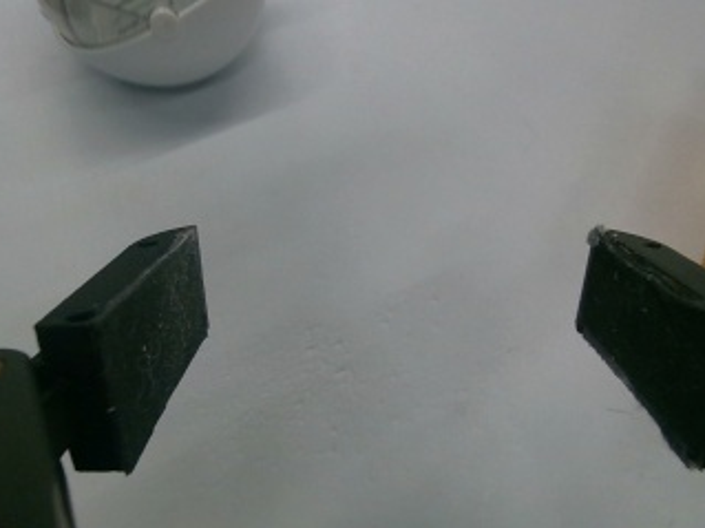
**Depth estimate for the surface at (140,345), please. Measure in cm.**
7.9

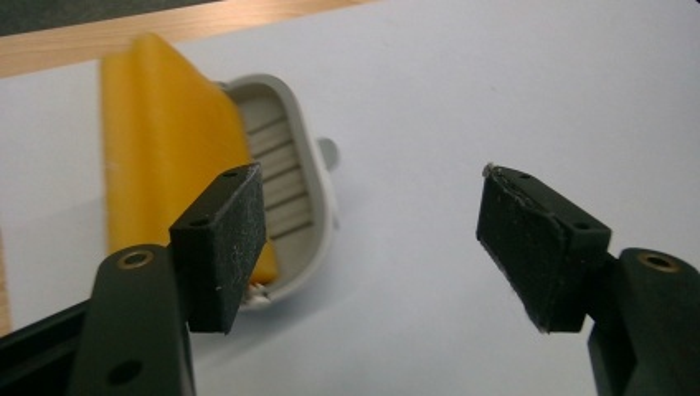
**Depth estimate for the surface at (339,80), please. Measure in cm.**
28.7

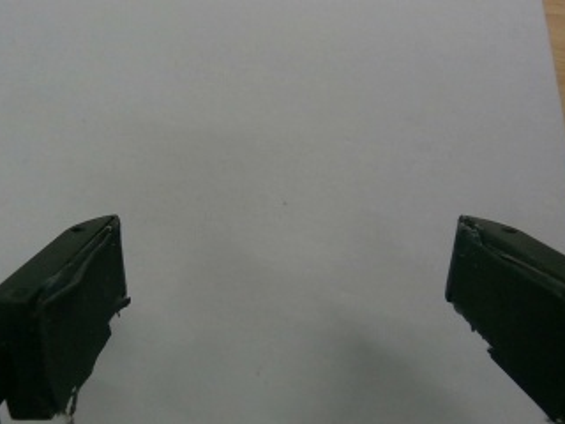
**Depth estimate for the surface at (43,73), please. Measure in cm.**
16.8

